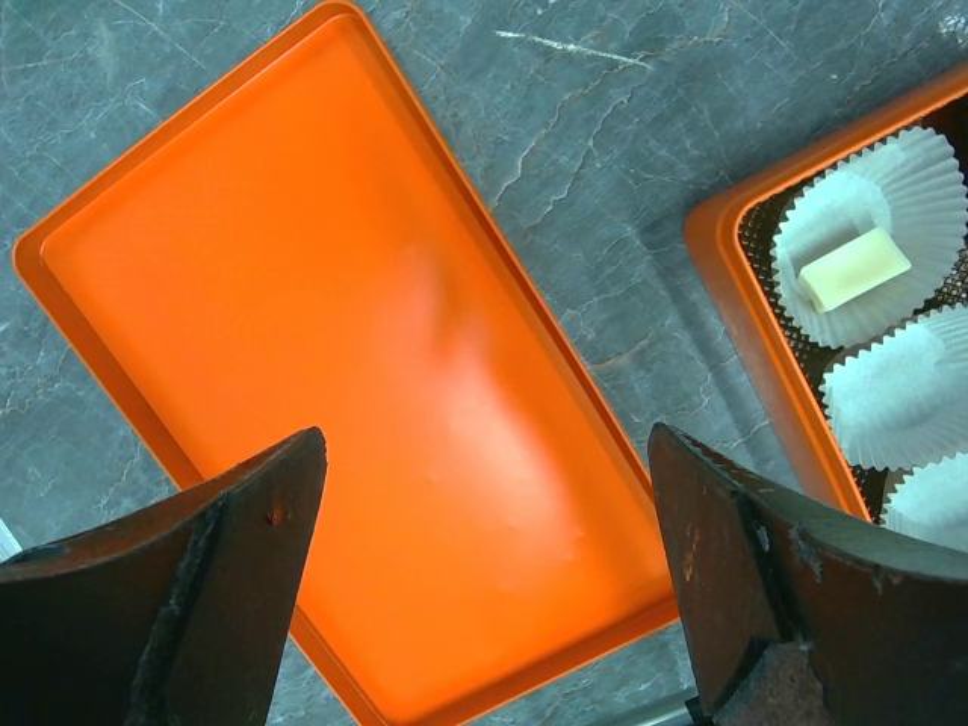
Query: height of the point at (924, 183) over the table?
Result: 2.3 cm
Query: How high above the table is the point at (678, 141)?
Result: 0.0 cm
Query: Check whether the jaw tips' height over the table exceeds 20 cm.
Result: no
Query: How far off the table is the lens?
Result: 27.5 cm
